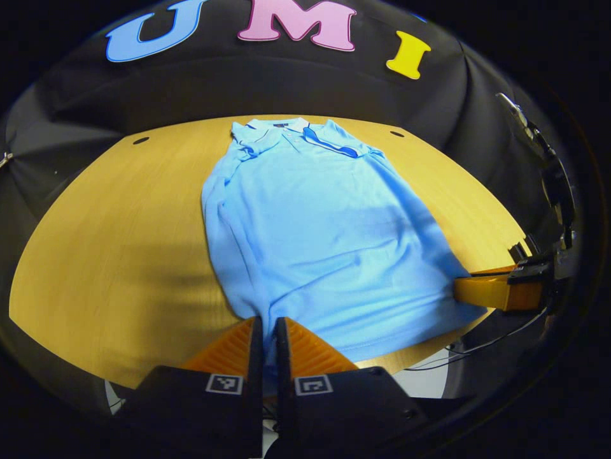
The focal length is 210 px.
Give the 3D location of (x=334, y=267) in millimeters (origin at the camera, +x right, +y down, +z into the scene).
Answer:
(27, 39, 184)

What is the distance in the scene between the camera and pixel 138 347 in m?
0.10

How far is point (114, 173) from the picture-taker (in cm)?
26.5

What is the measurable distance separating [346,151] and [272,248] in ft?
0.95

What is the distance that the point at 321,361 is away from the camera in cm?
8.2

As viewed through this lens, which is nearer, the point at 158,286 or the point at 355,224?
the point at 158,286

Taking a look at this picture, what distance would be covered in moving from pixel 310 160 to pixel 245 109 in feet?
1.35

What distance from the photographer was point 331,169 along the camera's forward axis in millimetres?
316

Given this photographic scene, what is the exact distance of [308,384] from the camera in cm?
5.7

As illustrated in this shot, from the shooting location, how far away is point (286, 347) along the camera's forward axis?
95 mm

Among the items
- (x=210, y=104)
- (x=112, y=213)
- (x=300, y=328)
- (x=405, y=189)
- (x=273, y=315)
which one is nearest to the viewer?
(x=300, y=328)

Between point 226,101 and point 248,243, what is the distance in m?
0.58

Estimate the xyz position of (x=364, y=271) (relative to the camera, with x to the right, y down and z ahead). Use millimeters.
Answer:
(56, 43, 181)

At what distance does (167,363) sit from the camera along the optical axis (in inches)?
3.70

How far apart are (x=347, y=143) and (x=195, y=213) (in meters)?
0.35

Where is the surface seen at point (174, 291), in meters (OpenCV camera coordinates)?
(-0.111, 0.061, 0.142)

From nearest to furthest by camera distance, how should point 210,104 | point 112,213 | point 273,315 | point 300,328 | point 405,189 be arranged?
point 300,328
point 273,315
point 112,213
point 405,189
point 210,104

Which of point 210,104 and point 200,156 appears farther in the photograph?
point 210,104

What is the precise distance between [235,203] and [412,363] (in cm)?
26.8

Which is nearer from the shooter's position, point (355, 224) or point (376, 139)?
point (355, 224)

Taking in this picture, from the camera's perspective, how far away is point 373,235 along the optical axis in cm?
22.2

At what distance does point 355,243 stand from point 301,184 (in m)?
0.12

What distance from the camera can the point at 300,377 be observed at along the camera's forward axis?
0.223 feet
